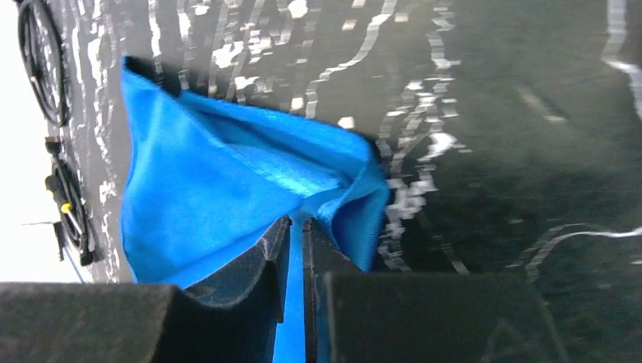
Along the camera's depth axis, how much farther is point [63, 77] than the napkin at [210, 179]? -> approximately 18.6 cm
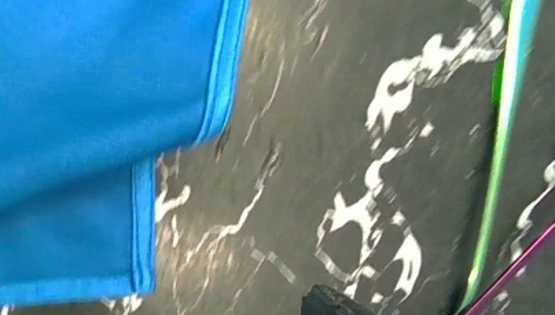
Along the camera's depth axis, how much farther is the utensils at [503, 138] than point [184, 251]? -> approximately 4.0 cm
